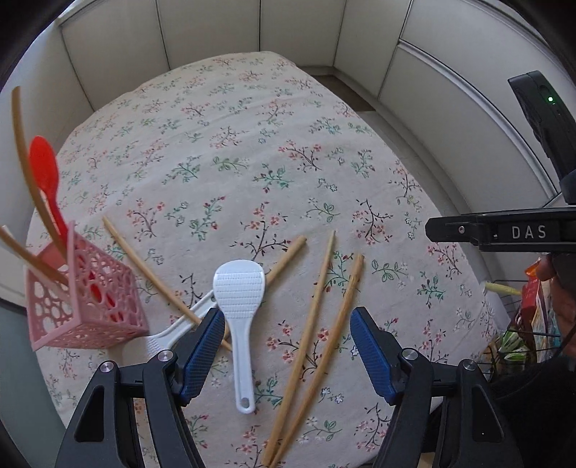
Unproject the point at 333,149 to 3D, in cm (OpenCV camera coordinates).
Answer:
(5.8, -13.5, 26.5)

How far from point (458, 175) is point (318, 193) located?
0.68 metres

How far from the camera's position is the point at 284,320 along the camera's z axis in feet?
0.62

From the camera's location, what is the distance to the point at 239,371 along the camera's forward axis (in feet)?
0.52

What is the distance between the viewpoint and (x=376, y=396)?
0.17 meters

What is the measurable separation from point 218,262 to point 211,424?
0.16 metres

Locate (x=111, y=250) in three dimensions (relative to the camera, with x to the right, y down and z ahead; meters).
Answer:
(-0.206, -0.003, 0.196)

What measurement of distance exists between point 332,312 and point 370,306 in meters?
0.04

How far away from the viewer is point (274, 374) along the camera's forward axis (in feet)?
0.56

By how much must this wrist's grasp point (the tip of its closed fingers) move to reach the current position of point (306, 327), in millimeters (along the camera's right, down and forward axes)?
(15, 31, 56)

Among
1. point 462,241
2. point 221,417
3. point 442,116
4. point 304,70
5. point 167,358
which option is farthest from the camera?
point 304,70

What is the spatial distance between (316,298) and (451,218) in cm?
13.3

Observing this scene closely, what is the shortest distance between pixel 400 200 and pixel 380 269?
9.8cm

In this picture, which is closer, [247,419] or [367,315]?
[367,315]

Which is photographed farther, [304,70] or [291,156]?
[304,70]

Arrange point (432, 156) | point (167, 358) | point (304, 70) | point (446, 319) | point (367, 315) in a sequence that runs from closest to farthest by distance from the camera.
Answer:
1. point (167, 358)
2. point (367, 315)
3. point (446, 319)
4. point (432, 156)
5. point (304, 70)

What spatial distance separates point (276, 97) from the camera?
0.31 meters

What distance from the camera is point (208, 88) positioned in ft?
1.05

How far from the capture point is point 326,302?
199 millimetres

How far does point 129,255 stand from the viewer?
192mm

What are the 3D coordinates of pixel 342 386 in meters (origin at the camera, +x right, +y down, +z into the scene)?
(0.048, 0.121, 0.171)

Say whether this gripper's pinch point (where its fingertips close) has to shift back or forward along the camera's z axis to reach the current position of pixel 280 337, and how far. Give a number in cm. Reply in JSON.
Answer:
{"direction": "forward", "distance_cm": 5.4}

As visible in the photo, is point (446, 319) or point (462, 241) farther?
point (446, 319)

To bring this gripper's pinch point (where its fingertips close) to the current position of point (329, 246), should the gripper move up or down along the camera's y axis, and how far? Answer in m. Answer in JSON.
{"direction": "up", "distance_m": 0.041}

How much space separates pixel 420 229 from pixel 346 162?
12.4cm

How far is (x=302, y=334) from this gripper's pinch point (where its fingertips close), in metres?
0.07

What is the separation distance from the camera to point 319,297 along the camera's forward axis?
199mm
